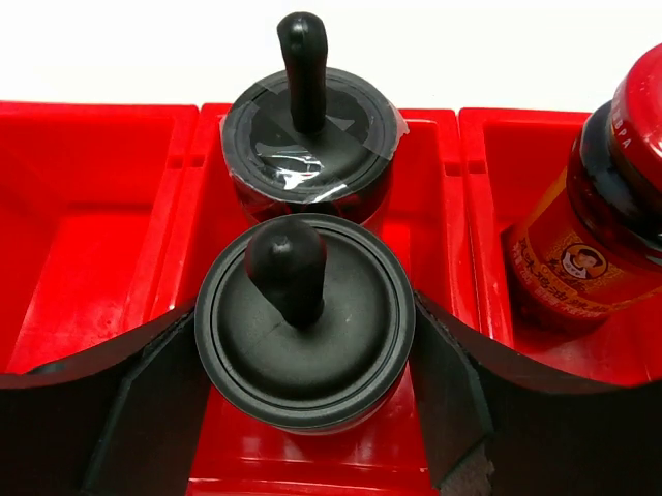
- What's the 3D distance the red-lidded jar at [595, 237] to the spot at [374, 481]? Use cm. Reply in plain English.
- Straight line: 12.6 centimeters.
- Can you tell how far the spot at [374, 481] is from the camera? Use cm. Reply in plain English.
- Depth: 16.7 centimeters.
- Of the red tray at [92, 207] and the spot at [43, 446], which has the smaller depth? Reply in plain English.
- Closer: the spot at [43, 446]
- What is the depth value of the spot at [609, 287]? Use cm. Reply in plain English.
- Somewhere near 14.7 centimeters.
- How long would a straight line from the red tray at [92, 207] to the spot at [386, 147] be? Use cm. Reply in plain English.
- Looks like 19.9 centimeters.
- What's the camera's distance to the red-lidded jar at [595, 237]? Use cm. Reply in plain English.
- Depth: 13.4 centimeters.
